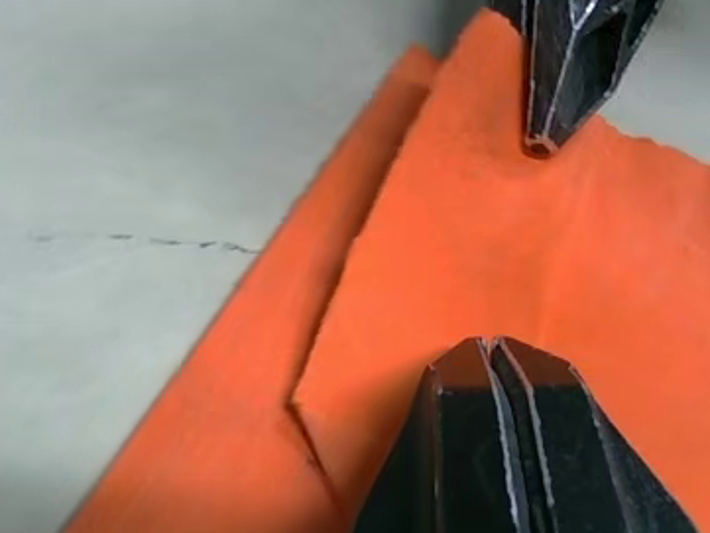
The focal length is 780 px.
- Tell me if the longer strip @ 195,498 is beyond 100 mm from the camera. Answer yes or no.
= no
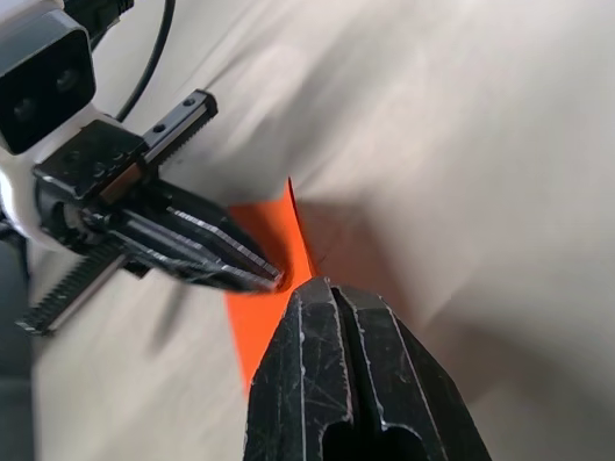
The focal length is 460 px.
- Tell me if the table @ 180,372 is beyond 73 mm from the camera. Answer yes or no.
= yes
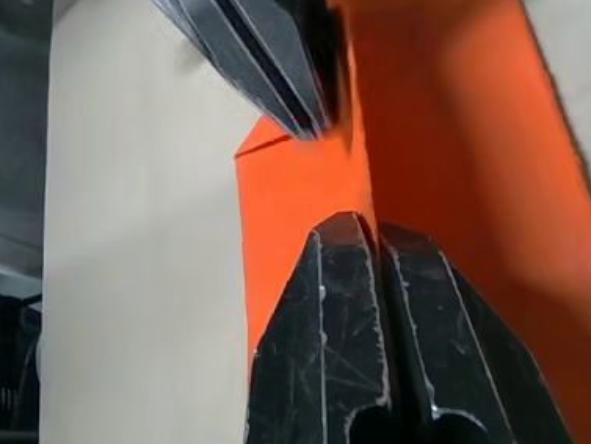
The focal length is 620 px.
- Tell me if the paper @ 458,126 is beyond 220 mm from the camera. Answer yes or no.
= no
